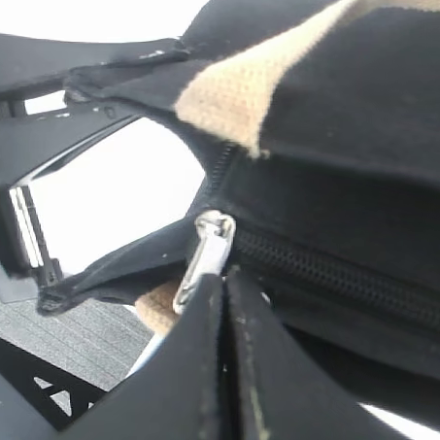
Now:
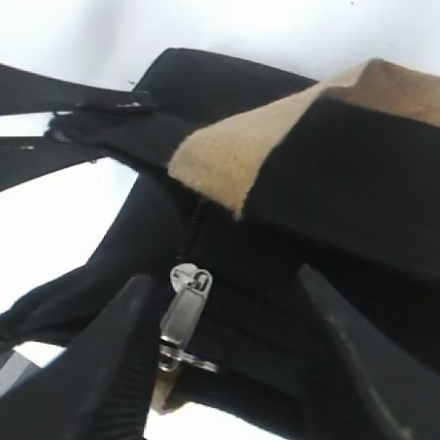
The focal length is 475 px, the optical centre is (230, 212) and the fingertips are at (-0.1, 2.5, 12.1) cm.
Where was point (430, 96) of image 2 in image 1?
out of view
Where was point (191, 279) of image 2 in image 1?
[216, 226]
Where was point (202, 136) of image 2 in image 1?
[213, 70]
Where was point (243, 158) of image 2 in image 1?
[254, 86]
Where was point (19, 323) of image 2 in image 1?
[73, 285]
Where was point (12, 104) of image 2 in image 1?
[41, 74]
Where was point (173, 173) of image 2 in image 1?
[182, 115]
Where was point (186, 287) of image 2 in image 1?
[211, 234]
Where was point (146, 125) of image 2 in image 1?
[166, 71]
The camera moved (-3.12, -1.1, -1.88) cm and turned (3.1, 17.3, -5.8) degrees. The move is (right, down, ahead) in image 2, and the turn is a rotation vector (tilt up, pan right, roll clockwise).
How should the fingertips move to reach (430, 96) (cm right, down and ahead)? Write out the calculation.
In image 1: out of view, so can't triangulate
Depth ≈ 24.4 cm
Right of the camera = (x − centre x) × depth ÷ focal length = (430 − 230) × 24.4 ÷ 475 = 10.3 cm
Down from the camera = (y − centre y) × depth ÷ focal length = (96 − 212) × 24.4 ÷ 475 = -6.0 cm
Offset = (right, down, depth) − fingertips = (10.3, -6.0, 24.4) − (-0.1, 2.5, 12.1) = (10.4, -8.5, 12.3) cm
Between the fingers? no
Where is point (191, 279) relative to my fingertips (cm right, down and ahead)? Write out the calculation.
In image 1: (216, 226)
Lens distortion: small
Corrected for the turn = (216, 226) rotated by (-3.1, -17.3, 5.8) degrees = (64, 244)
Shift in x = 64 − 191 = -127 px
Pixels from centre = 64 − 230 = -166 px
Depth = (focal length × move right − pixels from centre × move ahead) ÷ shift = (475 × (-3.12) − (-166) × (-1.88)) ÷ (-127) = (-1482 − 312.08) ÷ (-127) = -1794.08 ÷ (-127) = 14.1 cm
Right of the camera = (x − centre x) × depth ÷ focal length = (191 − 230) × 14.1 ÷ 475 = -1.2 cm
Down from the camera = (y − centre y) × depth ÷ focal length = (279 − 212) × 14.1 ÷ 475 = 2.0 cm
Offset = (right, down, depth) − fingertips = (-1.2, 2.0, 14.1) − (-0.1, 2.5, 12.1) = (-1.1, -0.5, 2.0) cm
Between the fingers? no
